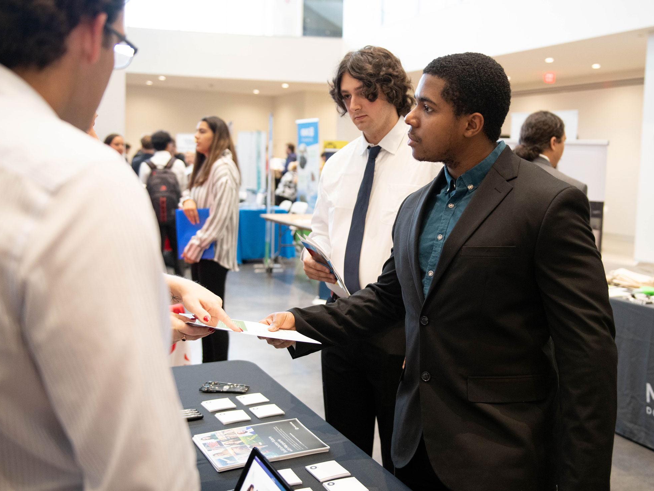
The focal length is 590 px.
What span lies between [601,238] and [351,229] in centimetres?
617

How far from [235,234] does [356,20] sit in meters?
11.5

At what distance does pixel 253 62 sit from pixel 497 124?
14.1 metres

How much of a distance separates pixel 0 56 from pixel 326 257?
58.3 inches

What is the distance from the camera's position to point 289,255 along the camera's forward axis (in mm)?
9778

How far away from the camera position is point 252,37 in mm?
14540

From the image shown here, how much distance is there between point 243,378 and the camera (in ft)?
6.70

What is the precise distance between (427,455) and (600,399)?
0.41 meters

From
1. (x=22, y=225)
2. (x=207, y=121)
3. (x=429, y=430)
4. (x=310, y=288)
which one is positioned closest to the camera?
(x=22, y=225)

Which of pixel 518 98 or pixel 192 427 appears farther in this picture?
pixel 518 98

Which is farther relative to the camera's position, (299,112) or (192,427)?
(299,112)

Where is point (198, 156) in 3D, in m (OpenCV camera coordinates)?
(-0.92, -0.64, 4.29)

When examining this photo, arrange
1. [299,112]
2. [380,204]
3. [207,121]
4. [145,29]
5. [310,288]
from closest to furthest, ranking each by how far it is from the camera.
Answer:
[380,204] → [207,121] → [310,288] → [145,29] → [299,112]

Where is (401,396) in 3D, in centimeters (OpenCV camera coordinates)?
(20, 40, 155)

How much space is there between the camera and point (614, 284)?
3640mm

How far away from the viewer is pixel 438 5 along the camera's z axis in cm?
1170

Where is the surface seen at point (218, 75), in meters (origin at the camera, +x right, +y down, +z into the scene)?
(-2.69, -4.23, 14.78)

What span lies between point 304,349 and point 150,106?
18147mm

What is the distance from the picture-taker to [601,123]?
12.3 m

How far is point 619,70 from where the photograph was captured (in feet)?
38.2

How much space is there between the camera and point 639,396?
323cm

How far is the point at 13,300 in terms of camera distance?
0.48 meters

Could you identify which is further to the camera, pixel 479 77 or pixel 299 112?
pixel 299 112
